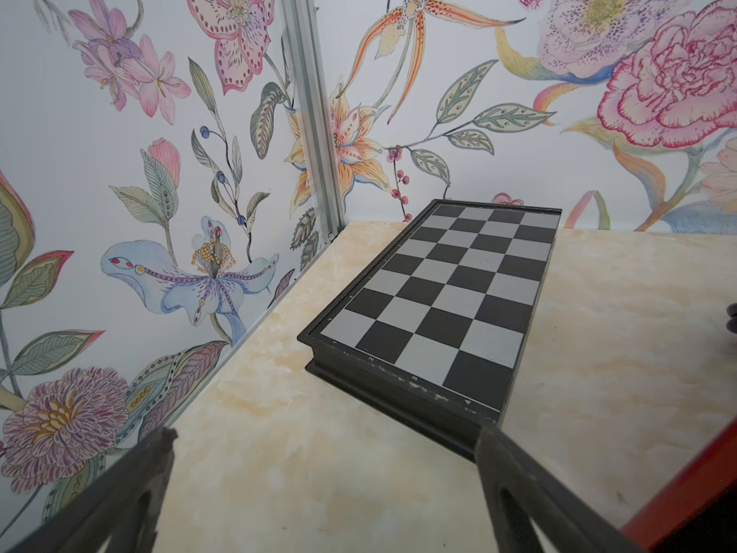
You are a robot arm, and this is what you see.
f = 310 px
Is the chessboard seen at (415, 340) leftward or rightward of the gripper? Right
Along the approach axis, how far is the chessboard ahead of the jaws? ~0.132m
